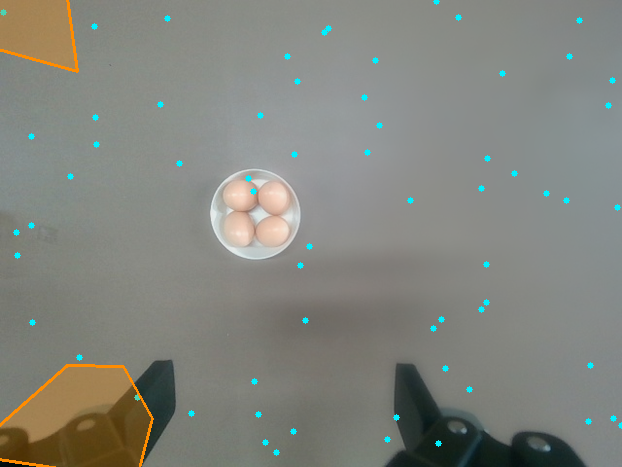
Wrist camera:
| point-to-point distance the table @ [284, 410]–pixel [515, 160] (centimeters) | 49.7 |
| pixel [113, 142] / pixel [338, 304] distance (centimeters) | 39.7 |
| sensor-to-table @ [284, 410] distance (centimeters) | 57.2 |
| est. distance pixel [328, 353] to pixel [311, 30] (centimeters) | 45.7 |
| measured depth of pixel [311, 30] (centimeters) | 50.7 |
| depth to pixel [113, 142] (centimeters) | 53.0 |
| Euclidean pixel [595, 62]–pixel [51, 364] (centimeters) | 89.6 |
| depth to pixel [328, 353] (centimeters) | 56.0 |
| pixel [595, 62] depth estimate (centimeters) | 50.4 |
